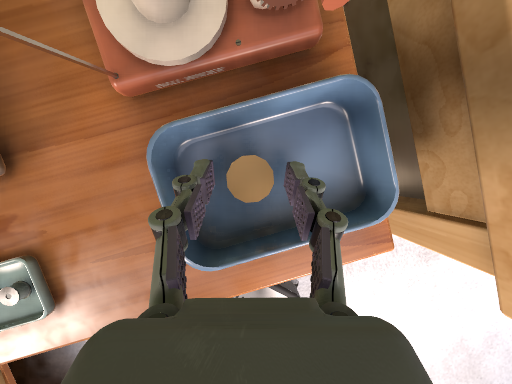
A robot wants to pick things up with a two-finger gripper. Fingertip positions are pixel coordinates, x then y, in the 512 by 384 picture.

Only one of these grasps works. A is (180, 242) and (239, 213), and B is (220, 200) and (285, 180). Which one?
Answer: B

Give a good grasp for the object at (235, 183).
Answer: [[219, 191], [279, 164]]

